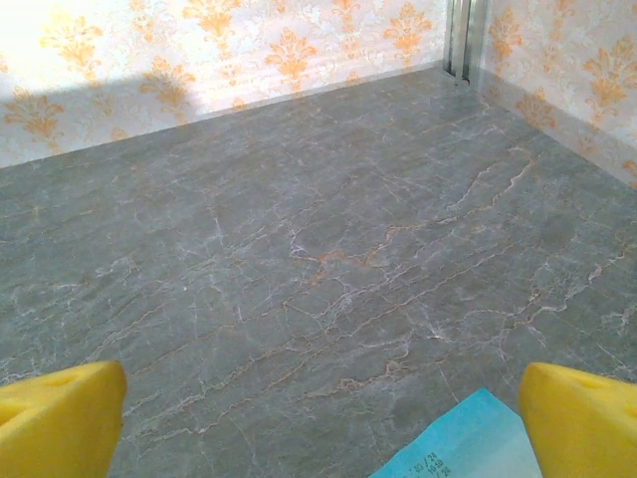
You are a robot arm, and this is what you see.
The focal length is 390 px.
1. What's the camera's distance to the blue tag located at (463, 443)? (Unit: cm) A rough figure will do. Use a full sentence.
From the lens, the blue tag located at (463, 443) is about 15 cm away.
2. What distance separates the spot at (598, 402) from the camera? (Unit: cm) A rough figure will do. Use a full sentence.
The estimated depth of the spot at (598, 402) from the camera is 7 cm.
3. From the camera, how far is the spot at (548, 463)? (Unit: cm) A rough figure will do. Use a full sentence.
The camera sees the spot at (548, 463) at a depth of 8 cm.
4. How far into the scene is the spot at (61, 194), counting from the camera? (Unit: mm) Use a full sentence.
The estimated depth of the spot at (61, 194) from the camera is 346 mm.
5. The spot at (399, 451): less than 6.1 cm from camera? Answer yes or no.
no
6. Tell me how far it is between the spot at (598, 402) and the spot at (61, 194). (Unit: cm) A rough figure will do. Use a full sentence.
The distance from the spot at (598, 402) to the spot at (61, 194) is 40 cm.
